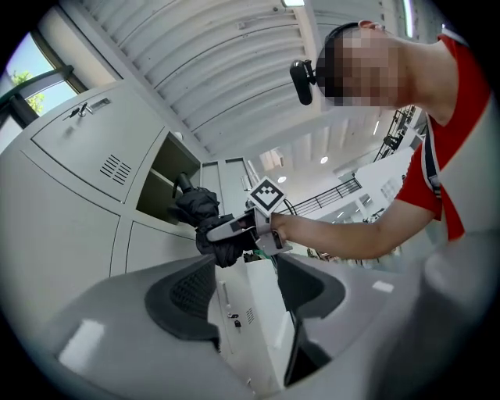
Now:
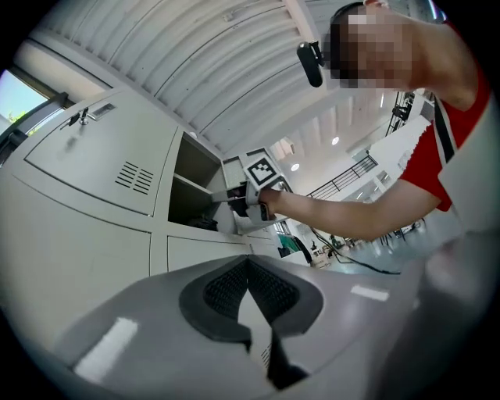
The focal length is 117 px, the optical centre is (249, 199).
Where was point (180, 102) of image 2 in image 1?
[177, 99]
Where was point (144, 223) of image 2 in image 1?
[116, 207]
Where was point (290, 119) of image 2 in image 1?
[281, 133]
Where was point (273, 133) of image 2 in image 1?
[264, 143]
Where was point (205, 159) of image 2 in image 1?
[185, 160]
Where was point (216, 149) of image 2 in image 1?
[203, 150]
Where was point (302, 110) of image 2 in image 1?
[294, 126]
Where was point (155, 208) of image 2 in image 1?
[127, 196]
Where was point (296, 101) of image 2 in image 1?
[290, 117]
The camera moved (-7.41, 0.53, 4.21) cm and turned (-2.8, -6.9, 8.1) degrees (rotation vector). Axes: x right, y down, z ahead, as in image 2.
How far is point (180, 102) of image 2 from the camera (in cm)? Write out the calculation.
In image 1: (177, 99)
Lens distortion: too large to triangulate
Depth ≈ 101.1 cm
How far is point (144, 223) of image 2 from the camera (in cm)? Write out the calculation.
In image 1: (116, 207)
Lens distortion: too large to triangulate
Depth ≈ 15.6 cm
